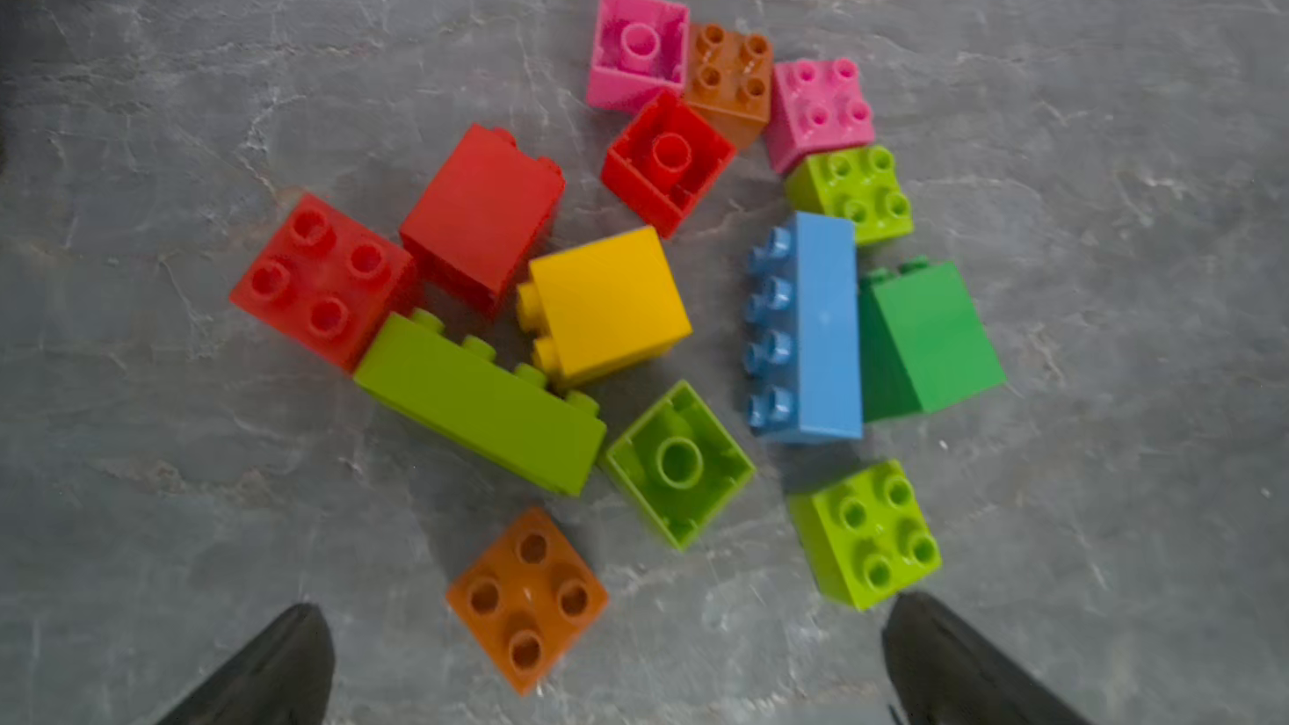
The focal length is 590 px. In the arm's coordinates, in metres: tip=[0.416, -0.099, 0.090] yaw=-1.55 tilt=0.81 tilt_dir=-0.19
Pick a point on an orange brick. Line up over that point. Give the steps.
Orange brick: pixel (528, 598)
Going straight down, the gripper lands at: (550, 591)
Offset right in the image ≈ -0.005 m
Offset up in the image ≈ -0.002 m
Image right, in the arm's axes = (cos(yaw), sin(yaw)) = (cos(-1.55), sin(-1.55)) = (0.021, -1.000)
Image up, in the arm's axes = (-sin(yaw), cos(yaw)) = (1.000, 0.021)
Move = offset right * image right + offset up * image up = -0.005 * (0.021, -1.000) + (-0.002) * (1.000, 0.021) = (-0.002, 0.005) m
Goal = tip + move = (0.416, -0.099) + (-0.002, 0.005) = (0.414, -0.094) m
Distance to move = sqrt((-0.002)^2 + 0.005^2) = 0.005 m
Lined up before the move (within 0.02 m)? 0.005 < 0.02, so yes
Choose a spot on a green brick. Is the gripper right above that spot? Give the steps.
Green brick: pixel (440, 381)
Going straight down, the gripper lands at: (550, 591)
Offset right in the image ≈ -0.031 m
Offset up in the image ≈ 0.049 m
Image right, in the arm's axes = (cos(yaw), sin(yaw)) = (cos(-1.55), sin(-1.55)) = (0.021, -1.000)
Image up, in the arm's axes = (-sin(yaw), cos(yaw)) = (1.000, 0.021)
Move = offset right * image right + offset up * image up = -0.031 * (0.021, -1.000) + 0.049 * (1.000, 0.021) = (0.048, 0.032) m
Goal = tip + move = (0.416, -0.099) + (0.048, 0.032) = (0.464, -0.067) m
Distance to move = sqrt(0.048^2 + 0.032^2) = 0.058 m
Lined up (within 0.02 m)? 0.058 >= 0.02, so no
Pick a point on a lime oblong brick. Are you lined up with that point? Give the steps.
Lime oblong brick: pixel (862, 528)
Going straight down, the gripper lands at: (550, 591)
Offset right in the image ≈ 0.088 m
Offset up in the image ≈ 0.014 m
Image right, in the arm's axes = (cos(yaw), sin(yaw)) = (cos(-1.55), sin(-1.55)) = (0.021, -1.000)
Image up, in the arm's axes = (-sin(yaw), cos(yaw)) = (1.000, 0.021)
Move = offset right * image right + offset up * image up = 0.088 * (0.021, -1.000) + 0.014 * (1.000, 0.021) = (0.016, -0.088) m
Goal = tip + move = (0.416, -0.099) + (0.016, -0.088) = (0.432, -0.187) m
Distance to move = sqrt(0.016^2 + (-0.088)^2) = 0.089 m
Lined up (within 0.02 m)? 0.089 >= 0.02, so no
